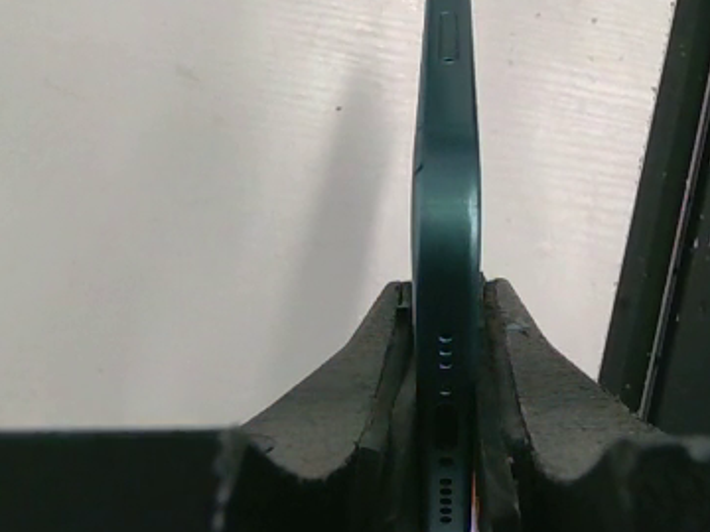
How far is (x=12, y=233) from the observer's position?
372 millimetres

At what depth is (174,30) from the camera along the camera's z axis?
367mm

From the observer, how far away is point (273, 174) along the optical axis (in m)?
0.375

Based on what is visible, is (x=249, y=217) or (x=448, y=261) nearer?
(x=448, y=261)

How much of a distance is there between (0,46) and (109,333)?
14.0 cm

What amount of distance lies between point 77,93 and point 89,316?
10.3cm

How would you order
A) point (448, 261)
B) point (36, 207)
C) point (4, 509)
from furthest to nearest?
point (36, 207) > point (448, 261) > point (4, 509)

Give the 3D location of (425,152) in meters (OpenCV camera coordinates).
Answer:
(0.009, -0.015, 0.100)

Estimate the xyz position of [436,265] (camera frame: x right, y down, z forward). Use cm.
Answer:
(1.0, 0.0, 9.5)

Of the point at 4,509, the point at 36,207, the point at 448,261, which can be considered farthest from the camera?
the point at 36,207

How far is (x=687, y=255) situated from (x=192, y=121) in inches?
10.27

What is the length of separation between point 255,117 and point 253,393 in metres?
0.132

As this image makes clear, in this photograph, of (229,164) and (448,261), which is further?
(229,164)

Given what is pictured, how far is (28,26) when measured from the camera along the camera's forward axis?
36.4 cm

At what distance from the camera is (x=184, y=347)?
0.381 meters

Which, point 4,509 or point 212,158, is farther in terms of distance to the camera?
point 212,158

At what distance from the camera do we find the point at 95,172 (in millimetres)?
371

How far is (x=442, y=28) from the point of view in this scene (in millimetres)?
122

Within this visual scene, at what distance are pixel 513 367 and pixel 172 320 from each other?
0.988 feet

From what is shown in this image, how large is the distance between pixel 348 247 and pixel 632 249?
147mm

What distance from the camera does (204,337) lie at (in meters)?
0.381

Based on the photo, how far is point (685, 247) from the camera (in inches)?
15.53

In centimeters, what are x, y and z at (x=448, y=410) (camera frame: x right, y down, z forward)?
(1.3, 1.9, 10.5)
